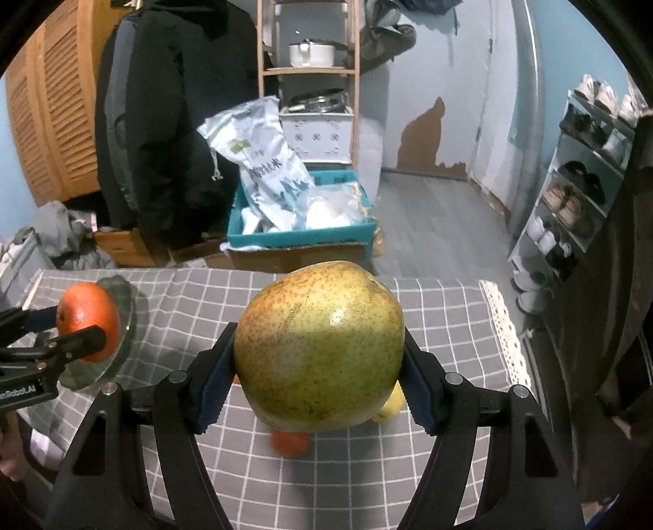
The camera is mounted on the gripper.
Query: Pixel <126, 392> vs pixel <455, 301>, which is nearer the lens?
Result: It's pixel <126, 392>.
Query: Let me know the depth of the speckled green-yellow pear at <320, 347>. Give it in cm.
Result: I'd say 7.4 cm.
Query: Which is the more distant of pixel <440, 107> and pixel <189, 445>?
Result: The farther one is pixel <440, 107>.
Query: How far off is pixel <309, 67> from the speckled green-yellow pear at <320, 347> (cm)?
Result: Looks like 78.2 cm.
